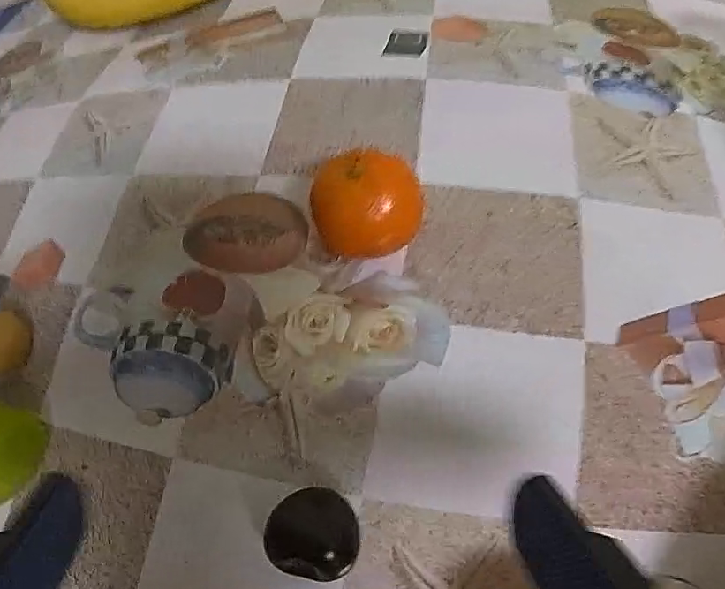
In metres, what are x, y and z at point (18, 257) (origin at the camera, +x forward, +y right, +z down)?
(0.228, -0.168, -0.021)

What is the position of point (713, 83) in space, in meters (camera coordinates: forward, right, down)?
(0.227, 0.189, -0.112)

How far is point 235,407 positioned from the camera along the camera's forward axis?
0.179 metres

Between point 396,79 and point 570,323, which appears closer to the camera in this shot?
point 570,323

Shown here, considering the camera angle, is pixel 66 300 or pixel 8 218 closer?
pixel 66 300

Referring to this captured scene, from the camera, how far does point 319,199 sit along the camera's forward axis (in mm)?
183

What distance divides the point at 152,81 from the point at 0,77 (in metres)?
0.173

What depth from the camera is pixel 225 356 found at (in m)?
0.188

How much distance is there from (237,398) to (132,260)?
0.083 metres

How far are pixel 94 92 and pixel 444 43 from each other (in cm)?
20.5

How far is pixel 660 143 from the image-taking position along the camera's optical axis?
0.694 feet

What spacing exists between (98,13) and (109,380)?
0.884 feet

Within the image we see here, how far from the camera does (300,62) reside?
0.862 ft

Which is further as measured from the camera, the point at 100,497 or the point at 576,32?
the point at 576,32

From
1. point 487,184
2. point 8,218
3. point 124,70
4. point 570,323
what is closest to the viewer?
point 570,323

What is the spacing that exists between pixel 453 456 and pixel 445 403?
1.8cm

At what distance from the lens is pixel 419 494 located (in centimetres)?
15.8

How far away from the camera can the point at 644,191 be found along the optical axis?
20.1 cm

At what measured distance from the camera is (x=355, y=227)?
0.588ft

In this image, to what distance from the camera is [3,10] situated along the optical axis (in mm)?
407

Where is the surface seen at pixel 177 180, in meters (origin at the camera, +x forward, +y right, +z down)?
(0.234, -0.084, -0.053)

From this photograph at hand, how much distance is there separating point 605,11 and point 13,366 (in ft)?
1.161

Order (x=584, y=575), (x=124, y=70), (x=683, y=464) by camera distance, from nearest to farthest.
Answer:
(x=584, y=575) → (x=683, y=464) → (x=124, y=70)
